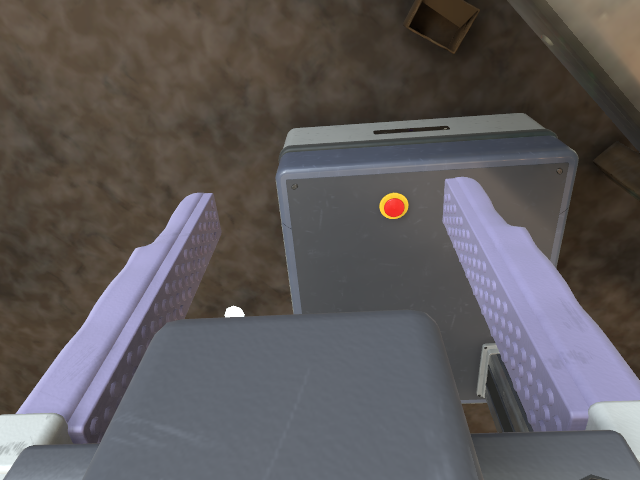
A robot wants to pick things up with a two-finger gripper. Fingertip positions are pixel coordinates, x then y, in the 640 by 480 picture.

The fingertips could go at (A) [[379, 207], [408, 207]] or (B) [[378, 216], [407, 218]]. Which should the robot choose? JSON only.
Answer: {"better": "A", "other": "slips"}

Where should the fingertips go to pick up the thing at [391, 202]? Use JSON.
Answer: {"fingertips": [[369, 203], [418, 209]]}

